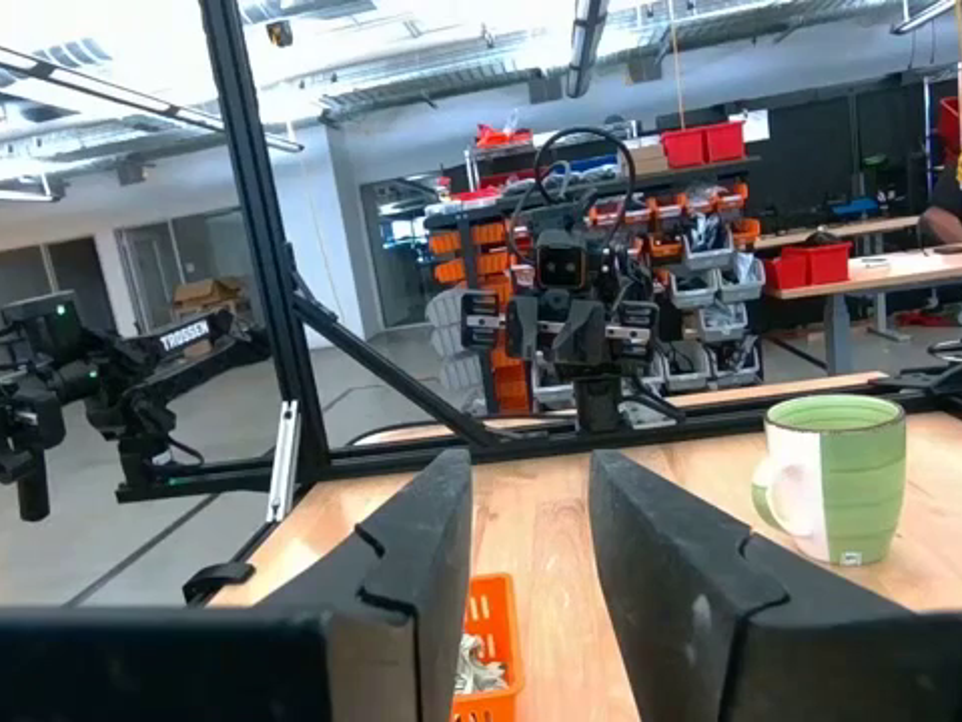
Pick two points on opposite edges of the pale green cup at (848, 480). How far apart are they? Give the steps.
Actual span ≈ 9.4 cm
Endpoints: (757, 474), (903, 484)
Apparent span = √((903 − 757)² + (484 − 474)²) = 146 px
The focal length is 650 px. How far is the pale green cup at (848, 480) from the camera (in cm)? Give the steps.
Depth = focal length × actual span / apparent span = 650 × 9.4 / 146 = 41.8 cm
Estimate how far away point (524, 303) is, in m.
0.596
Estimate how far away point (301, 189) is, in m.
5.058
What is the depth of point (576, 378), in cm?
75.5
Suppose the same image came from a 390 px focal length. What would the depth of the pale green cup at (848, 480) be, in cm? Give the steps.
Depth = focal length × actual span / apparent span = 390 × 9.4 / 146 = 25.1 cm
